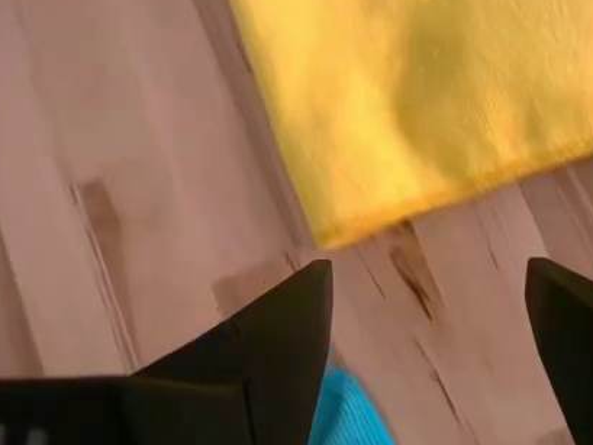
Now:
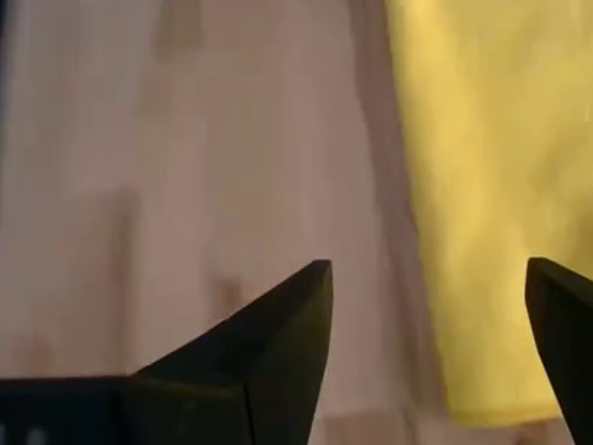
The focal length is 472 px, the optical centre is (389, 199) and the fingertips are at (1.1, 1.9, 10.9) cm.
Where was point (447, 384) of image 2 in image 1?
[306, 215]
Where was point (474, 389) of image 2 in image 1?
[324, 208]
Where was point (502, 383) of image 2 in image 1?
[347, 194]
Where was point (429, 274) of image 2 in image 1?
[271, 116]
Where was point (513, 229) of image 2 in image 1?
[347, 52]
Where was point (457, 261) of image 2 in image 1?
[293, 94]
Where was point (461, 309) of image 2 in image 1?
[300, 135]
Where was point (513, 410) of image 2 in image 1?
[363, 215]
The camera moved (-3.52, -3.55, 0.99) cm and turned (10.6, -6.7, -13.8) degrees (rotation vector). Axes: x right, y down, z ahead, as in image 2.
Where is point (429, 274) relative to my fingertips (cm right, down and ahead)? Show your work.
Match in image 1: (271, 116)
Lens distortion: small
Without the rotation = (271, 116) rotated by (-10.6, 6.7, 13.8) degrees = (341, 186)
Disparity in x = 341 - 429 = -88 px
Pixels from centre = 341 - 389 = -48 px
Depth = (focal length * move right - pixels from centre * move ahead) / disparity = (472 * (-3.52) - (-48) * 0.99) / (-88) = (-1661.44 - (-47.52)) / (-88) = -1613.92 / (-88) = 18.3 cm
Right of the camera = (x - centre x) * depth / focal length = (429 - 389) * 18.3 / 472 = 1.6 cm
Down from the camera = (y - centre y) * depth / focal length = (274 - 199) * 18.3 / 472 = 2.9 cm
Offset = (right, down, depth) - fingertips = (1.6, 2.9, 18.3) - (1.1, 1.9, 10.9) = (0.5, 1.0, 7.4) cm
If I closed now, would that point be between the fingertips? no
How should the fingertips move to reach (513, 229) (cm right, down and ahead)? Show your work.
Match in image 1: (347, 52)
Lens distortion: small
Without the rotation = (347, 52) rotated by (-10.6, 6.7, 13.8) degrees = (427, 144)
Disparity in x = 427 - 513 = -86 px
Pixels from centre = 427 - 389 = 38 px
Depth = (focal length * move right - pixels from centre * move ahead) / disparity = (472 * (-3.52) - 38 * 0.99) / (-86) = (-1661.44 - 37.62) / (-86) = -1699.06 / (-86) = 19.8 cm
Right of the camera = (x - centre x) * depth / focal length = (513 - 389) * 19.8 / 472 = 5.2 cm
Down from the camera = (y - centre y) * depth / focal length = (229 - 199) * 19.8 / 472 = 1.3 cm
Offset = (right, down, depth) - fingertips = (5.2, 1.3, 19.8) - (1.1, 1.9, 10.9) = (4.1, -0.6, 8.9) cm
If I closed now, would that point be between the fingertips? no
